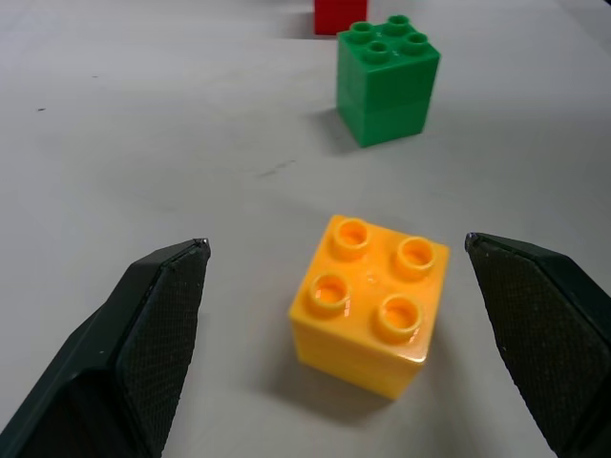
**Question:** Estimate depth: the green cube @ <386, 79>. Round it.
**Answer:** 0.14 m

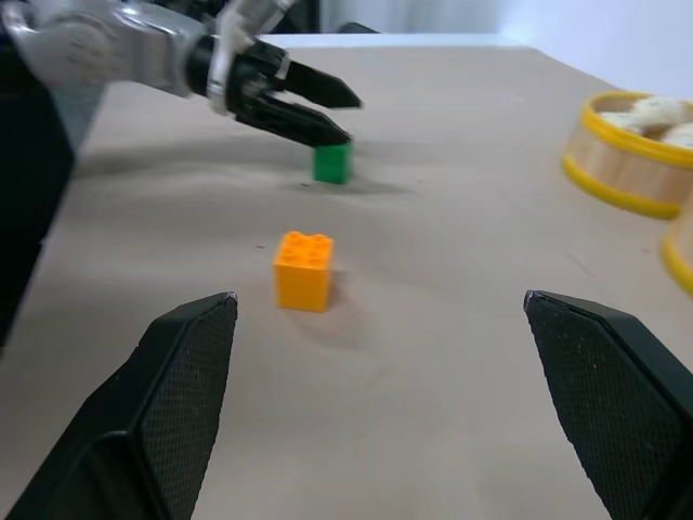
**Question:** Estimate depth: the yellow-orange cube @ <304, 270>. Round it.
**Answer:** 0.24 m

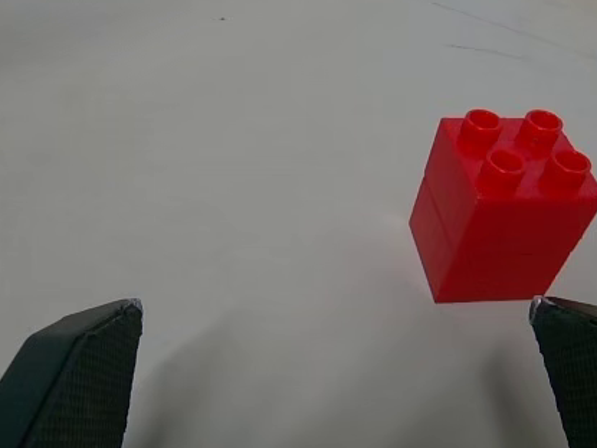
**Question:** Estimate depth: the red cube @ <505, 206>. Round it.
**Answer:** 0.11 m

